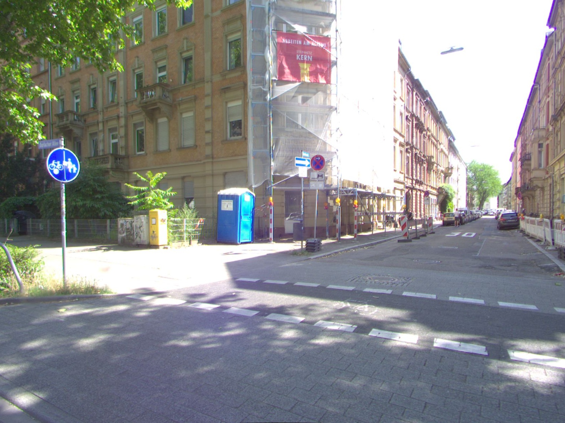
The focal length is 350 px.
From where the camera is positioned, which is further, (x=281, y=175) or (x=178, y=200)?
(x=178, y=200)

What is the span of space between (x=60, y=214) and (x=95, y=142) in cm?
1114

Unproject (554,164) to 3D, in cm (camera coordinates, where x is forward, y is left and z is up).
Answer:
(2762, -2142, 358)

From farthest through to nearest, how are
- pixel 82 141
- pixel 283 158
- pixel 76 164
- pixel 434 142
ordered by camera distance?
pixel 434 142 → pixel 82 141 → pixel 283 158 → pixel 76 164

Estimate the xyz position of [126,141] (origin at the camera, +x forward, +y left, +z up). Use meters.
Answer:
(23.42, 10.54, 4.55)

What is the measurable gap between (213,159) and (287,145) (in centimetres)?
474

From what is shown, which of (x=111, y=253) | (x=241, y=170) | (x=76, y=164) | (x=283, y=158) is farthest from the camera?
(x=241, y=170)

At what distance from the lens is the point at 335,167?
16064 mm

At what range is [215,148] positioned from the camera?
19.3 meters

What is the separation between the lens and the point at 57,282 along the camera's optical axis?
6.39m

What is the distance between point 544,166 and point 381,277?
1344 inches

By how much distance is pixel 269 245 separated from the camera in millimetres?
14636

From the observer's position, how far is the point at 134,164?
23241mm

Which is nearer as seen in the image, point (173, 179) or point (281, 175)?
point (281, 175)

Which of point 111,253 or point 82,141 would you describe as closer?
point 111,253

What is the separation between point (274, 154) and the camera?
613 inches

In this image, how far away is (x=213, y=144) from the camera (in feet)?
63.6

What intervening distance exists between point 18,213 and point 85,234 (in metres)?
6.61

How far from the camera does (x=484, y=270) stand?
9.04 meters

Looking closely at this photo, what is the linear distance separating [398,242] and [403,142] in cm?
1828

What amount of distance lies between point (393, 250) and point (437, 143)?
153 ft

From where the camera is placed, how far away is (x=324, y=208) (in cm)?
1723

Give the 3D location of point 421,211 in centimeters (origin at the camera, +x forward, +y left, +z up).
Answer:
(4254, -1697, 2)
